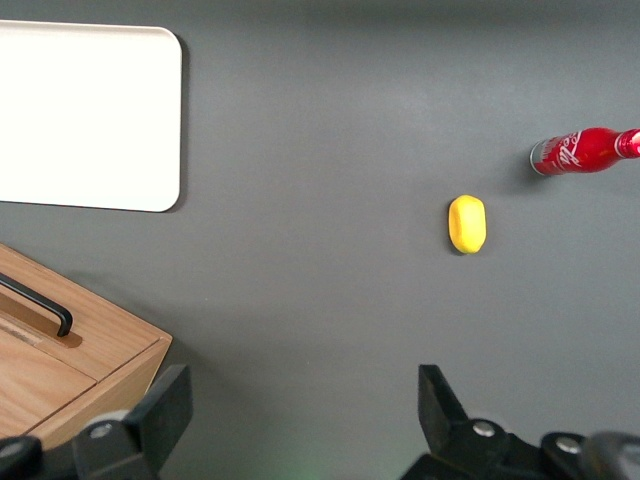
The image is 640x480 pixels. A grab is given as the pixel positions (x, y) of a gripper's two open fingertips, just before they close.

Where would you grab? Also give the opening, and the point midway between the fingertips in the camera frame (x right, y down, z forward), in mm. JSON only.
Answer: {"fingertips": [[441, 225], [487, 222]], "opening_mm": 64, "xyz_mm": [199, -24, 549]}

